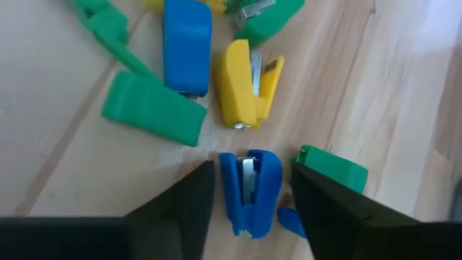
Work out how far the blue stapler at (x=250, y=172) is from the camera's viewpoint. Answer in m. 0.104 m
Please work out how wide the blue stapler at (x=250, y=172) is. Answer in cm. 2.5 cm
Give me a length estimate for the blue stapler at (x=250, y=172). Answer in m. 0.040 m
